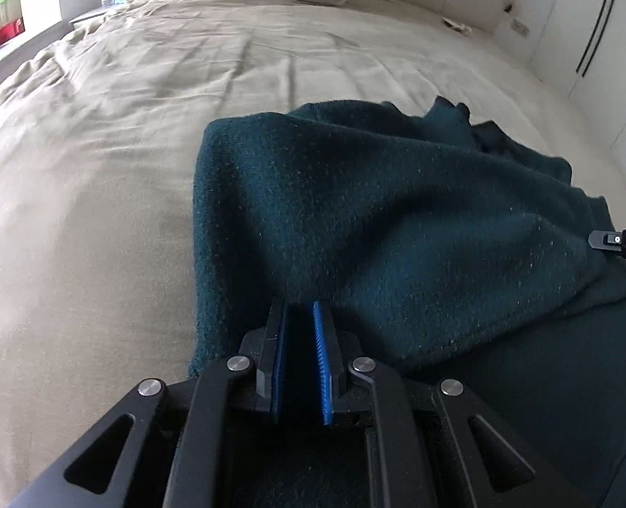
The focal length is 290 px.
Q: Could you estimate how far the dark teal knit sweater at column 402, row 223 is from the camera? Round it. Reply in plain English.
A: Maybe 14 cm.
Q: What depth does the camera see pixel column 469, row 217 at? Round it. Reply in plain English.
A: Around 14 cm.
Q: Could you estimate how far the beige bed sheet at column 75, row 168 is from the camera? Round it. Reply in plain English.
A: Roughly 15 cm.
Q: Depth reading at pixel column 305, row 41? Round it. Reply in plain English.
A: Approximately 34 cm.
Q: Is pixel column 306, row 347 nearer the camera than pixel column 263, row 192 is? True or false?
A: true
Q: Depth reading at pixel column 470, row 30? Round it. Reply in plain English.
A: Pixel column 470, row 30 sits about 91 cm away.
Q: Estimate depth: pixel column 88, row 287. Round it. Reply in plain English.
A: I'd estimate 11 cm.
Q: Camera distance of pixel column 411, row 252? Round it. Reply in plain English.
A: I'd say 13 cm.
